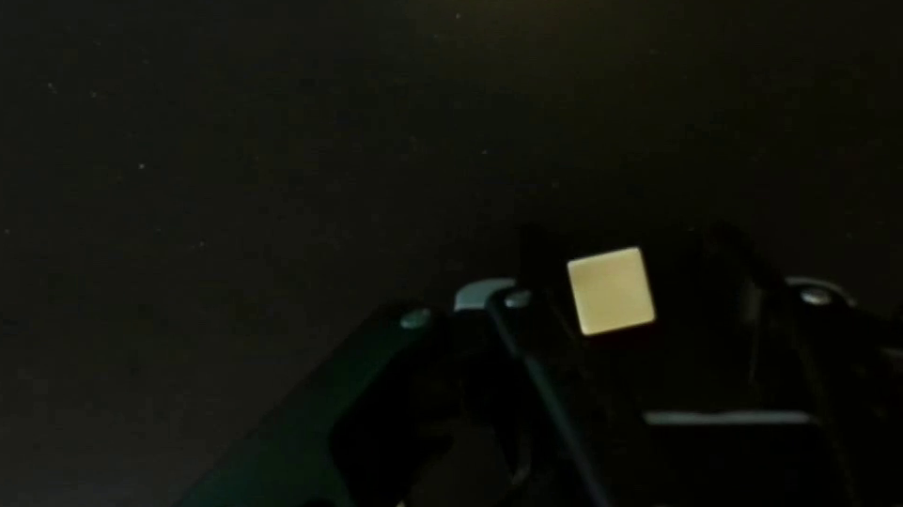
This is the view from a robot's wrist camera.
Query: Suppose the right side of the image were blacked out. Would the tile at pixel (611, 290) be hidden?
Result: yes
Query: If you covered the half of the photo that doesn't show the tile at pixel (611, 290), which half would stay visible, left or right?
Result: right
